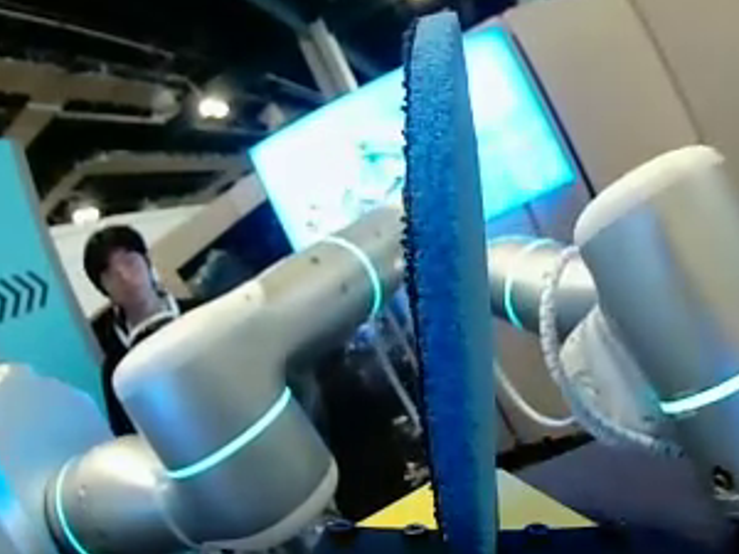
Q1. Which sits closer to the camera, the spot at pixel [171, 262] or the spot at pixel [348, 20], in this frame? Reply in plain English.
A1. In this photo, of the spot at pixel [171, 262] and the spot at pixel [348, 20], the one closer to the camera is the spot at pixel [171, 262].

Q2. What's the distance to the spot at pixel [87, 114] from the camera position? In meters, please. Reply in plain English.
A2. The range from the camera to the spot at pixel [87, 114] is 4.9 m.

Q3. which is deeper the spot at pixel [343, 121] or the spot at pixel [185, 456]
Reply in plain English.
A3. Depth comparison of the spot at pixel [343, 121] and the spot at pixel [185, 456]: the farther is the spot at pixel [343, 121].

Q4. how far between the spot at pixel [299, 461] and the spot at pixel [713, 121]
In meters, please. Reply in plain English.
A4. The 3D distance between the spot at pixel [299, 461] and the spot at pixel [713, 121] comes to 2.2 m.

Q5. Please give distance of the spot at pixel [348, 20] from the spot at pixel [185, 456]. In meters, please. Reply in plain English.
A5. The straight-line distance between the spot at pixel [348, 20] and the spot at pixel [185, 456] is 6.2 m.

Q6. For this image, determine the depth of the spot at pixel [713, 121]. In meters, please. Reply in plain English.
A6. The image puts the spot at pixel [713, 121] at a depth of 1.8 m.

